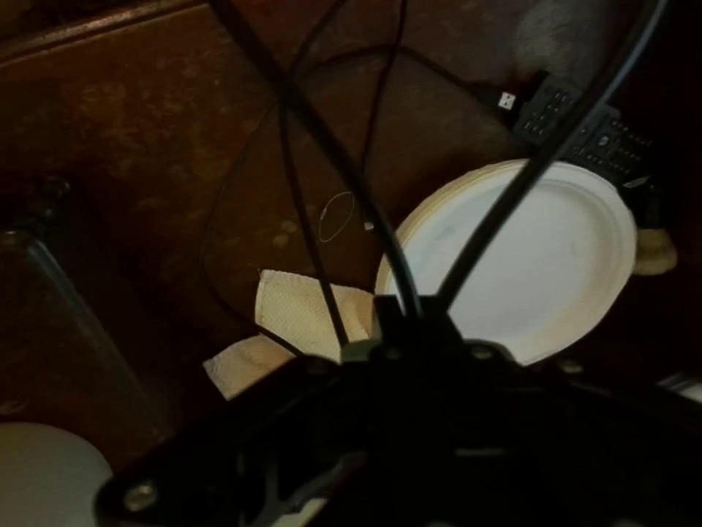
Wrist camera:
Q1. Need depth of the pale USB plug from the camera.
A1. Around 48.9cm

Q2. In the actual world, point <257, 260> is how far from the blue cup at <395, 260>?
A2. I can't tell, because I don't see any blue cup.

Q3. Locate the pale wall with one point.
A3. I can't spot any pale wall.

